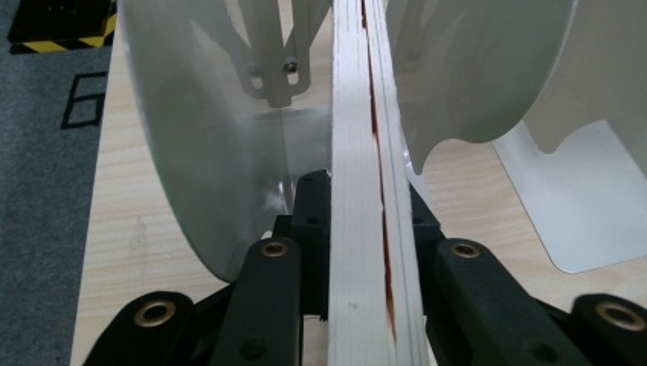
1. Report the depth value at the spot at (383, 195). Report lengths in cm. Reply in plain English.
The camera sees the spot at (383, 195) at a depth of 7.8 cm.
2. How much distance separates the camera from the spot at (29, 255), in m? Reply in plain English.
In camera coordinates, the spot at (29, 255) has a depth of 0.795 m.
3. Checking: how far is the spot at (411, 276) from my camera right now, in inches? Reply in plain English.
The camera is separated from the spot at (411, 276) by 2.6 in.
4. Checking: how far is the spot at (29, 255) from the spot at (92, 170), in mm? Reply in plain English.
Taking depth into account, the spot at (29, 255) and the spot at (92, 170) are 246 mm apart.
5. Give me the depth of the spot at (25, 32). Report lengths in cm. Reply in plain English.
Relative to the camera, the spot at (25, 32) sits at a depth of 105.4 cm.
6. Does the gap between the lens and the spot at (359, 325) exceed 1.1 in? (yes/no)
Yes.
